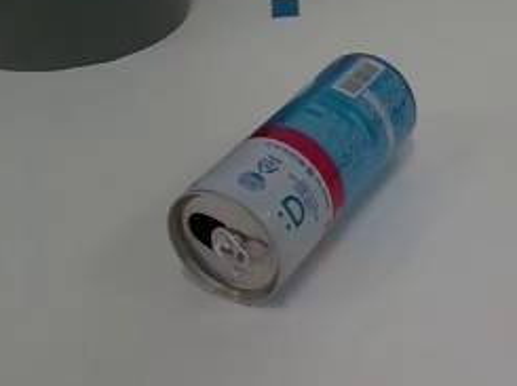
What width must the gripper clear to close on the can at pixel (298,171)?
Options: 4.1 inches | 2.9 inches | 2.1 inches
2.1 inches
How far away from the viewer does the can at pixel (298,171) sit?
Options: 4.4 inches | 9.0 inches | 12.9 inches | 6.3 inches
12.9 inches
